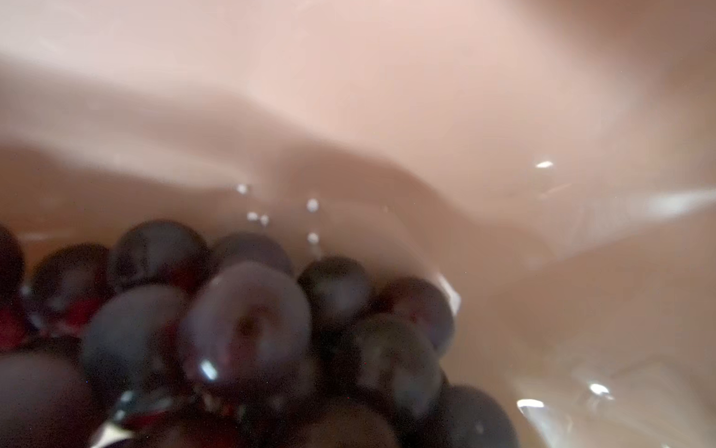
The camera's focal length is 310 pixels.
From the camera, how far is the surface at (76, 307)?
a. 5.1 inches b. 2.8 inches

b

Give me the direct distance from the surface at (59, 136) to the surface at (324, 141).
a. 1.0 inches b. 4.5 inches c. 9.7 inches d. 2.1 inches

d

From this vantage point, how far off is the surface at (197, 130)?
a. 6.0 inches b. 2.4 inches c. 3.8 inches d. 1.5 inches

b

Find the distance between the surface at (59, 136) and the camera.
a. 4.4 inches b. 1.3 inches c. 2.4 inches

c

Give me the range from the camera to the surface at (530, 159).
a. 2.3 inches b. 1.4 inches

a

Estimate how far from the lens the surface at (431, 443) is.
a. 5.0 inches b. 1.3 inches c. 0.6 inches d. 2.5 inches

d

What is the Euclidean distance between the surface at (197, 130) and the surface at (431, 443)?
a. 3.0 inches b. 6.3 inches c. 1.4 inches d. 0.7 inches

a

